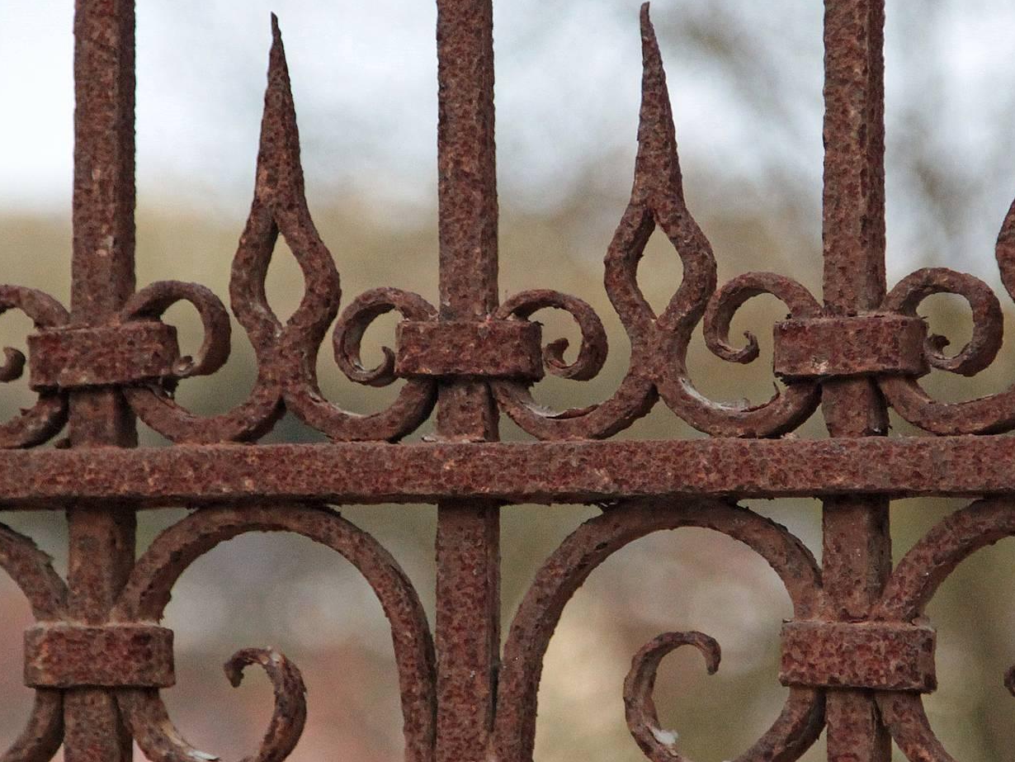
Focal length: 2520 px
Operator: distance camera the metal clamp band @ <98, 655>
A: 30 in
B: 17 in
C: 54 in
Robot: A
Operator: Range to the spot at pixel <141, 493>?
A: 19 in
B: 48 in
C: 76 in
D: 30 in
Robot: D
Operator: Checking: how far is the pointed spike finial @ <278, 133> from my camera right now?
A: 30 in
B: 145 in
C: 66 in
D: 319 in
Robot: A
